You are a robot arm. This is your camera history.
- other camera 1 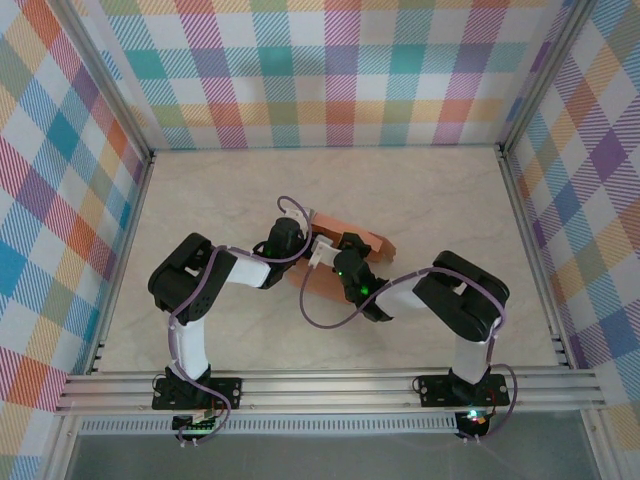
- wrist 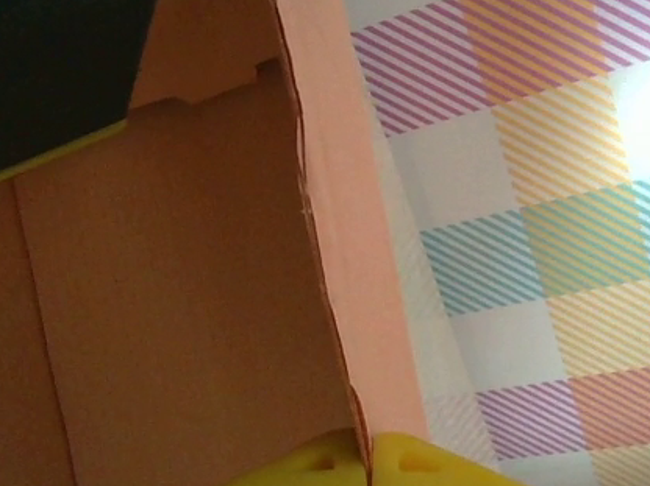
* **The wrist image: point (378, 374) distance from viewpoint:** 0.091m
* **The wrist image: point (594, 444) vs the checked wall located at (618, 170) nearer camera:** The checked wall located at (618, 170)
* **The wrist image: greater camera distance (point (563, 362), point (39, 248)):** Point (563, 362)
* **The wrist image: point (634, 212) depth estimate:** 0.469m
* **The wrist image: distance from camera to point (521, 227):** 0.501m
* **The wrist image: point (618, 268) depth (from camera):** 0.492m
